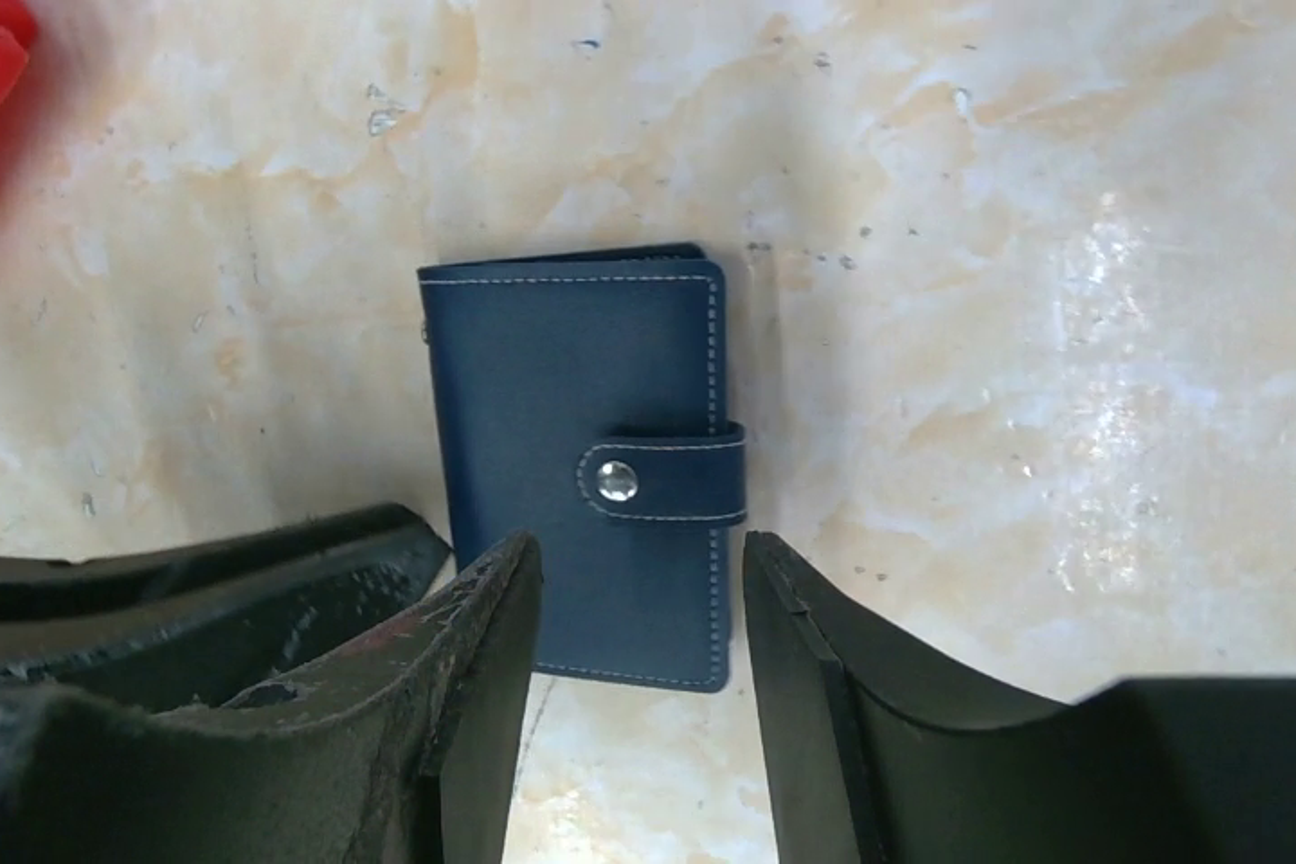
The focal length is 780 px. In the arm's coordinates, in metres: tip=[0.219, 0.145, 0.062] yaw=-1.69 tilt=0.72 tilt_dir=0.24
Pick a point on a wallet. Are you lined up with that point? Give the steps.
Wallet: pixel (593, 440)
Going straight down, the gripper lands at: (686, 501)
Gap right in the image ≈ -0.025 m
Gap up in the image ≈ 0.011 m
Image right, in the arm's axes = (cos(yaw), sin(yaw)) = (cos(-1.69), sin(-1.69)) = (-0.119, -0.993)
Image up, in the arm's axes = (-sin(yaw), cos(yaw)) = (0.993, -0.119)
Move = gap right × image right + gap up × image up = -0.025 × (-0.119, -0.993) + 0.011 × (0.993, -0.119) = (0.014, 0.024) m
Goal = tip + move = (0.219, 0.145) + (0.014, 0.024) = (0.233, 0.169) m
Distance to move = √(0.014² + 0.024²) = 0.028 m
Lined up (within 0.02 m)? 0.028 ≥ 0.02, so no
